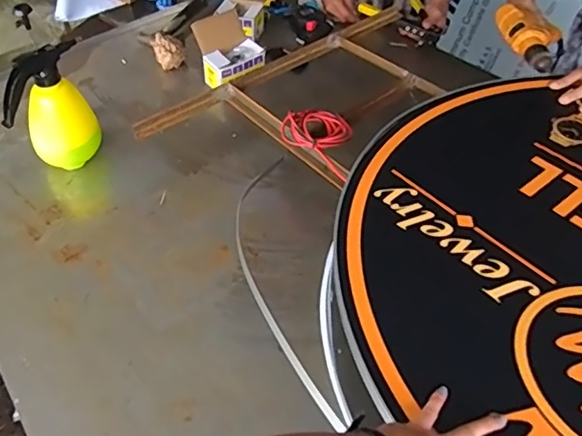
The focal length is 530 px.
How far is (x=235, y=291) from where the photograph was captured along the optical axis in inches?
35.22

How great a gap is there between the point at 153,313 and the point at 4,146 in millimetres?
604

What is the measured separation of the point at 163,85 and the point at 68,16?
90.4 centimetres

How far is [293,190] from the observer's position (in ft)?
3.455

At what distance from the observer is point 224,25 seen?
4.111 ft

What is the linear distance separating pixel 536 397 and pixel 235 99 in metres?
0.763

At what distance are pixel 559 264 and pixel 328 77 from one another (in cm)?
68.7

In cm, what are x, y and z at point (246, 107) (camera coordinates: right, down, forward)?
(-10.0, -24.0, 112.2)

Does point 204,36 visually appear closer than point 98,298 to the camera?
No

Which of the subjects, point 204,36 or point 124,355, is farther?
point 204,36

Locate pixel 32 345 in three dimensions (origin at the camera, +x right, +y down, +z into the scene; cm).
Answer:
(-41.6, 20.5, 81.7)

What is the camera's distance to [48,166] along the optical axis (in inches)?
42.25

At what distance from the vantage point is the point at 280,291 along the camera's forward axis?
2.930 feet

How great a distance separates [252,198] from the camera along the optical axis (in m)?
1.044

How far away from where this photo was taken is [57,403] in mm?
767

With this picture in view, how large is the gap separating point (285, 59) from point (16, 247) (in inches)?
28.56

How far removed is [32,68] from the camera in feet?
2.957

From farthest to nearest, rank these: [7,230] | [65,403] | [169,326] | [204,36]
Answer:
[204,36]
[7,230]
[169,326]
[65,403]

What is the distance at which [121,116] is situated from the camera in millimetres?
1233

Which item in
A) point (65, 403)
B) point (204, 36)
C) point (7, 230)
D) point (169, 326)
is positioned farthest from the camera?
point (204, 36)

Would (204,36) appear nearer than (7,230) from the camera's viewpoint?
No

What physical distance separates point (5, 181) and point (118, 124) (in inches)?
11.33

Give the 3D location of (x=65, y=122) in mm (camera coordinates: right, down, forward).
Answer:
(-456, -192, 1001)
